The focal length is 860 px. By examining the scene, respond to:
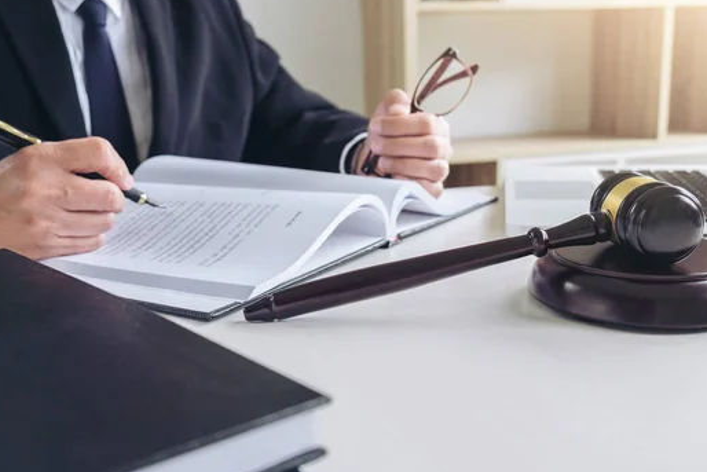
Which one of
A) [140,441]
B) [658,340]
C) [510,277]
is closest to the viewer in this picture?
[140,441]

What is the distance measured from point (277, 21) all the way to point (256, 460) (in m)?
1.83

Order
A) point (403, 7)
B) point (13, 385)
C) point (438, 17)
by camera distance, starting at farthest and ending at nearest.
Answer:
point (438, 17)
point (403, 7)
point (13, 385)

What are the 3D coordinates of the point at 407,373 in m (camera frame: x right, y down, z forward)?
(0.03, 0.09, 0.53)

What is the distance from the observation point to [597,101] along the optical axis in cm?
234

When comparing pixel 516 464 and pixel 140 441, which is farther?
pixel 516 464

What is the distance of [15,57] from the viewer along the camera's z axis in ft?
3.83

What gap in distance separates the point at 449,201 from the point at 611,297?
0.48 m

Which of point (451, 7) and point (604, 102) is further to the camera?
point (604, 102)

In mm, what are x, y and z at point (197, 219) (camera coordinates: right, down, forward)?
(-154, -16, 849)

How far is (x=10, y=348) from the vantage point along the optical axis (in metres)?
0.41

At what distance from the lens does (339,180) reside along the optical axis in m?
0.96

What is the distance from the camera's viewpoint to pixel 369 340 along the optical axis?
599 millimetres

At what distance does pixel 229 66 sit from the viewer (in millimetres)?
1487

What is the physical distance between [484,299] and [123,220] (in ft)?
1.34

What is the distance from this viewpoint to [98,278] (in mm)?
751

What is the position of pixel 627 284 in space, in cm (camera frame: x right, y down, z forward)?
(19, 3, 59)

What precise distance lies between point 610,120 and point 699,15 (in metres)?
0.34

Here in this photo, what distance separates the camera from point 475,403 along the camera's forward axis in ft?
1.60

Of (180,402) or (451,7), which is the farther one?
(451,7)

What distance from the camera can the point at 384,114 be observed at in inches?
44.4

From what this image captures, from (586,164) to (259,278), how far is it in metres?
1.59

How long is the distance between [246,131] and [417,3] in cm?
59
